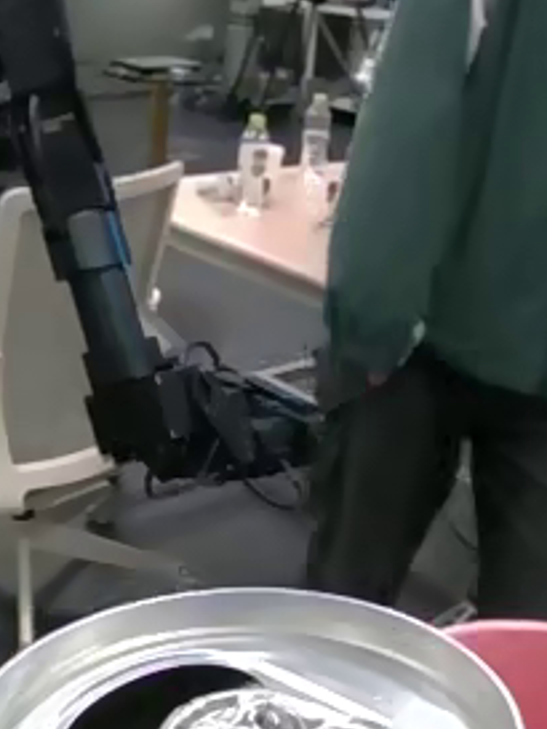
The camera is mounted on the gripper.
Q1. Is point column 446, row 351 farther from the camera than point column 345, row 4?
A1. no

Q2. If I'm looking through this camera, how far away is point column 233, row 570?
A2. 2.36 meters

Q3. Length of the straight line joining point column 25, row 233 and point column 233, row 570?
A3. 0.99 meters

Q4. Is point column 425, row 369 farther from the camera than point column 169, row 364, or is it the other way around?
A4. point column 425, row 369

